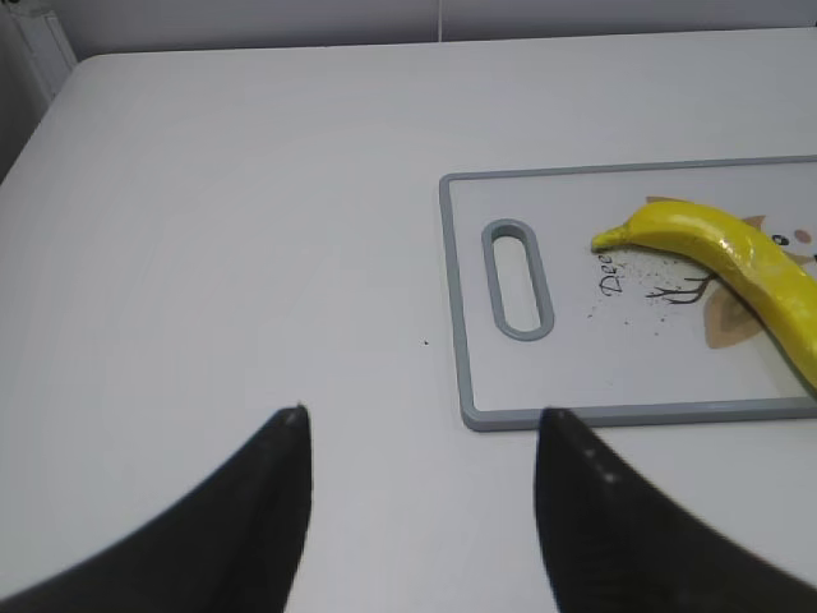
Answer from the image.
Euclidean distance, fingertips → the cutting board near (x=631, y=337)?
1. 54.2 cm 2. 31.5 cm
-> 2
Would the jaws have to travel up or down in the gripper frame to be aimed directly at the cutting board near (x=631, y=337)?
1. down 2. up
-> 1
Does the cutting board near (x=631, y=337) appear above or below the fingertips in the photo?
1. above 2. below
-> 1
